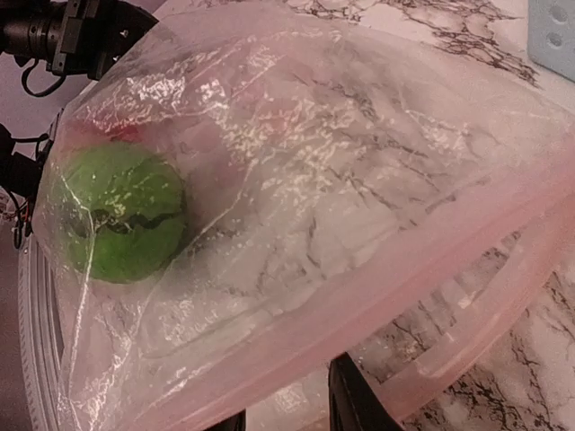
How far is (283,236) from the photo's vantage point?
15.0cm

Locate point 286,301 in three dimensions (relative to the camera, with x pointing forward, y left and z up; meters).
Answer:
(0.138, -0.003, -0.040)

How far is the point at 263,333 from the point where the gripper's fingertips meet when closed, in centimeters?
4.6

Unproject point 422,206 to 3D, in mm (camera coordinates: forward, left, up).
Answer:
(121, -60, 3)

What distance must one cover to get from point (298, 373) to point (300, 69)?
0.574 ft

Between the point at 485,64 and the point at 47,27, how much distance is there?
314mm

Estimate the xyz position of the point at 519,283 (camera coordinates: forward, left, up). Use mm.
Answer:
(91, -90, -26)

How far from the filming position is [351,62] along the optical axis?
167 millimetres

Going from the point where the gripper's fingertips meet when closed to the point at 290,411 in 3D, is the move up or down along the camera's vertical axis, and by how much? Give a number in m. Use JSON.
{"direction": "down", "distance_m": 0.037}

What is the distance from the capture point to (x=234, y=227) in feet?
0.54

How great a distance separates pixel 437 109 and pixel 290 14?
157 millimetres

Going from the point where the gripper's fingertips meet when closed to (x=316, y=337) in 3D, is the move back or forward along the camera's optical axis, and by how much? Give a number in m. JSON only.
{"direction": "forward", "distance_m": 0.031}

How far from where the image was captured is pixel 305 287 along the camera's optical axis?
135mm

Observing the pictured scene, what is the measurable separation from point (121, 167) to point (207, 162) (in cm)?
6.5

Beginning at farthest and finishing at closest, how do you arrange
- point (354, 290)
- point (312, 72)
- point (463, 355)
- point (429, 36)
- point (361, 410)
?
point (312, 72) > point (429, 36) > point (354, 290) > point (463, 355) > point (361, 410)

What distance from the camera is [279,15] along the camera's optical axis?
0.739ft

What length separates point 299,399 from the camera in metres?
0.12

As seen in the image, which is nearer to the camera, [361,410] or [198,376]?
[361,410]

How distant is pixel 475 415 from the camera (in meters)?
0.08

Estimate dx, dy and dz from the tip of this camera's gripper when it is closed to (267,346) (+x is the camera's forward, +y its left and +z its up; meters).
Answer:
(0.042, 0.007, -0.010)

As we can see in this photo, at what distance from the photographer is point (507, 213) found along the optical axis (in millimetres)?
101

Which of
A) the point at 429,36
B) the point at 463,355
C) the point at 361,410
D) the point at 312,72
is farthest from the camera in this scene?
the point at 312,72

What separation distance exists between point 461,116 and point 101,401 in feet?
0.95

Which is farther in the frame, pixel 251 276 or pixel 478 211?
pixel 251 276

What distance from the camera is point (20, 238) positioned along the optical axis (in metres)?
0.37

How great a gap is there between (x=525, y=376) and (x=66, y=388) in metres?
0.32
